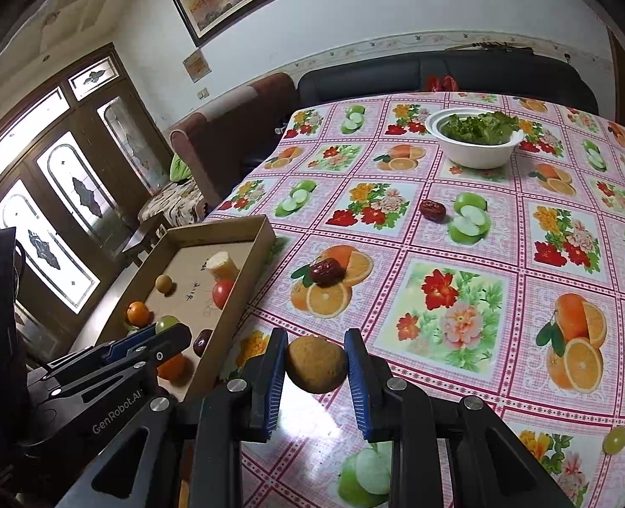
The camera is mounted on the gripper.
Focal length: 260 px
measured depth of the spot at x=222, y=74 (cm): 183.6
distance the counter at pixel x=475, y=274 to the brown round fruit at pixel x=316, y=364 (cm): 18.1
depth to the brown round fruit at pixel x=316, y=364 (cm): 9.8
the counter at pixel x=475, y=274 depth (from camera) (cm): 20.1
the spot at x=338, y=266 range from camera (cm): 24.9
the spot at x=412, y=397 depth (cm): 6.6
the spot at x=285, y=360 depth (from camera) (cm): 10.4
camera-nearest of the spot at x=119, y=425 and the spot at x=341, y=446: spot at x=119, y=425
